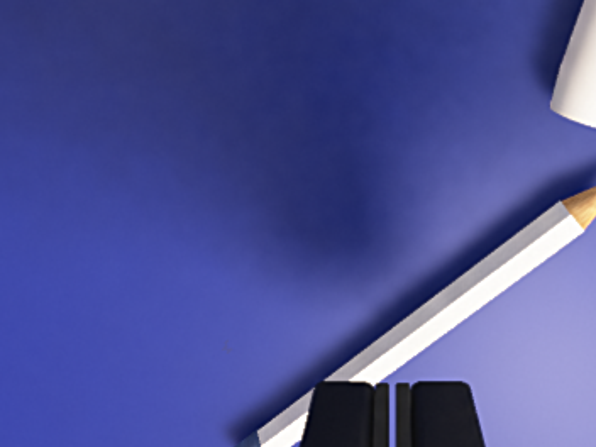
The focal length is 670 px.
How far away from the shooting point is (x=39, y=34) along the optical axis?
114 millimetres

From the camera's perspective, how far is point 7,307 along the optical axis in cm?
13.5

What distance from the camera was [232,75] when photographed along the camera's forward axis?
0.368ft

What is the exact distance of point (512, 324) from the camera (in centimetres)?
12.3

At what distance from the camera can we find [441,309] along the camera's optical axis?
4.58 inches

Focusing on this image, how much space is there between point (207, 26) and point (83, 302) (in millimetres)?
57

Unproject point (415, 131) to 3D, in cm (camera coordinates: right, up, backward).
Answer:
(2.0, 1.5, -11.1)

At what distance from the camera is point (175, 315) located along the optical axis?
5.17 inches

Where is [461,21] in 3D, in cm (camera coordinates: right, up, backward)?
(2.5, 3.1, -10.4)

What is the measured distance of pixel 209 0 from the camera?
108mm

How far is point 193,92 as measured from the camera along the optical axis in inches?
4.49

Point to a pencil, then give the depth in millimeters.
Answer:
(434, 317), 117 millimeters
